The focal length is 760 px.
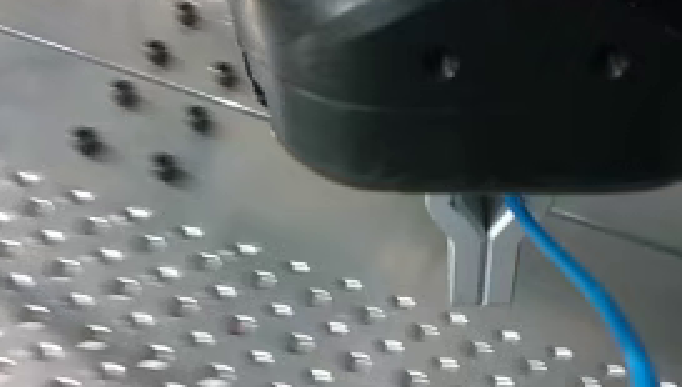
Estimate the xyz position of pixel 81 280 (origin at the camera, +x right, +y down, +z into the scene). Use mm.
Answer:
(-86, 29, 263)

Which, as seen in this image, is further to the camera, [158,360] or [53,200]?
[53,200]

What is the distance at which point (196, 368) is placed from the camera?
247mm

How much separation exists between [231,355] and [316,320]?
3.2cm

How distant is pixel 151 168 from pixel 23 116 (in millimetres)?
53

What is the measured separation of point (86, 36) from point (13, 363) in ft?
0.52

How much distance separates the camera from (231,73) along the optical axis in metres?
0.34

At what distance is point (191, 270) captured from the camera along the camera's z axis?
27.2 centimetres

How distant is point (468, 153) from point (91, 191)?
0.23 metres

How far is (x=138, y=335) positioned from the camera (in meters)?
0.25

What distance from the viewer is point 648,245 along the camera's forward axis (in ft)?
1.03

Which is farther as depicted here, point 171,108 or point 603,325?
point 171,108

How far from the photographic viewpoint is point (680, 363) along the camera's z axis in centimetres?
27.6

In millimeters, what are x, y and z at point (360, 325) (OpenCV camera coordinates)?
(7, 47, 268)

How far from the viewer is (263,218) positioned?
0.29m

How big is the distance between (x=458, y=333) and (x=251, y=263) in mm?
79

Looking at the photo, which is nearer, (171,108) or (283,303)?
(283,303)

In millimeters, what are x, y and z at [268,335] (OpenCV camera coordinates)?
(-25, 48, 259)

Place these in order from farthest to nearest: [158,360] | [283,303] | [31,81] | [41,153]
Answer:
[31,81] → [41,153] → [283,303] → [158,360]

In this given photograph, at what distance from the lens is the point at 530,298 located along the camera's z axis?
0.29 m

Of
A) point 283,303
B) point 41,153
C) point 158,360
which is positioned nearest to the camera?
point 158,360

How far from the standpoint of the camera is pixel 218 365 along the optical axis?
0.25 meters

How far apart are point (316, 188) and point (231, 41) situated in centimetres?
9.3
